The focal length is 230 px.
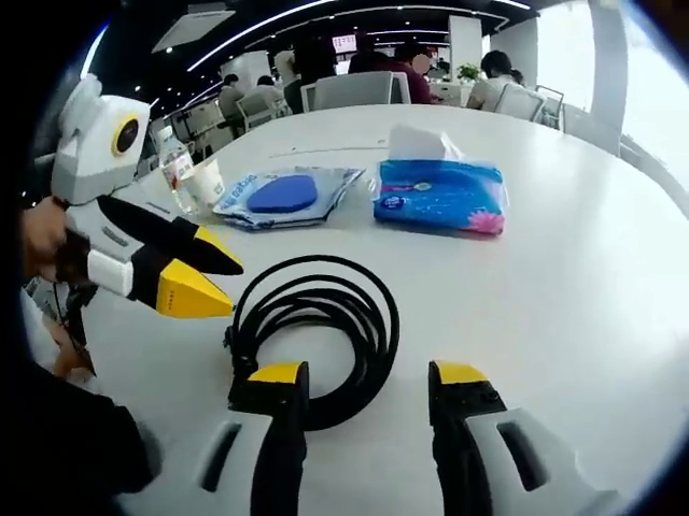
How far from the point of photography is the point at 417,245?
0.21 metres

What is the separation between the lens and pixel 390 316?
0.516 feet

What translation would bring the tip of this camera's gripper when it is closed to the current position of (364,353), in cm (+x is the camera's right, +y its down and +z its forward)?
(-1.0, 0.5, 1.5)

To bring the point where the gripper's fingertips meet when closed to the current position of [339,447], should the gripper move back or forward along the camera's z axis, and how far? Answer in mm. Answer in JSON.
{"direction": "back", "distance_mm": 22}

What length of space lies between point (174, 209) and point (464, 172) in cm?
58.2

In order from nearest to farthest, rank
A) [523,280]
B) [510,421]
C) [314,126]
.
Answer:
[510,421] < [523,280] < [314,126]

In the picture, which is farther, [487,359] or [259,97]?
[259,97]

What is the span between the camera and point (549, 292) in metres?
0.15

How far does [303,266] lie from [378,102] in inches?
40.84

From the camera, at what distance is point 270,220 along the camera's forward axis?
0.25 metres

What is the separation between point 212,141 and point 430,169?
4.70 m

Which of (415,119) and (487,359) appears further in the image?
(415,119)

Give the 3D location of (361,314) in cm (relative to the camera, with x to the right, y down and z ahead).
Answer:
(-0.1, 3.8, 16.3)

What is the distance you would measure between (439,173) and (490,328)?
16.1 cm

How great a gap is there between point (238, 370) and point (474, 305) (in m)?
0.18

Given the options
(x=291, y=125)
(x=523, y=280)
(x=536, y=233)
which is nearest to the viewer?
(x=523, y=280)

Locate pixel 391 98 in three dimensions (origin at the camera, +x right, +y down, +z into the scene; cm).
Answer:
(15.1, -86.0, 96.2)

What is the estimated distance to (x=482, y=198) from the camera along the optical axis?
20.4 cm

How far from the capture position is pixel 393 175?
0.23 metres

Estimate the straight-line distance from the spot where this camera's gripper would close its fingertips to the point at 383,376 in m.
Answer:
0.02

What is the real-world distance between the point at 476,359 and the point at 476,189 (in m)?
0.17

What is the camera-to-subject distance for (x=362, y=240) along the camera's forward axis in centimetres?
22.6

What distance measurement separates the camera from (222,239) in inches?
10.43

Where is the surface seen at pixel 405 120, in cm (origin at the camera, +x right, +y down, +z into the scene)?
(12.2, -40.4, 55.2)

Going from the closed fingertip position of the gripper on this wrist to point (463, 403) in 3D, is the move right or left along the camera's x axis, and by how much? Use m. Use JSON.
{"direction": "right", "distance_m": 0.026}

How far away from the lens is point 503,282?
0.17 meters

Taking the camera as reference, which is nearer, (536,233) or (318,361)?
(318,361)
